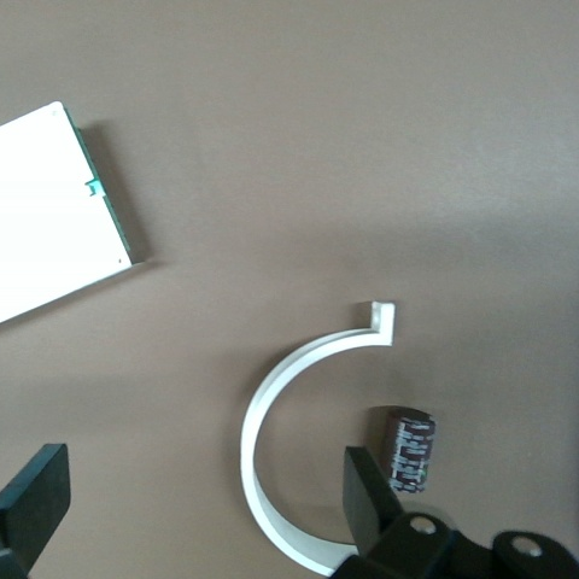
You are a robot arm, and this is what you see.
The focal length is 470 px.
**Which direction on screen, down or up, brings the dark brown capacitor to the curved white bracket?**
down

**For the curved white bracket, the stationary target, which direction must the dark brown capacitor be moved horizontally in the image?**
left

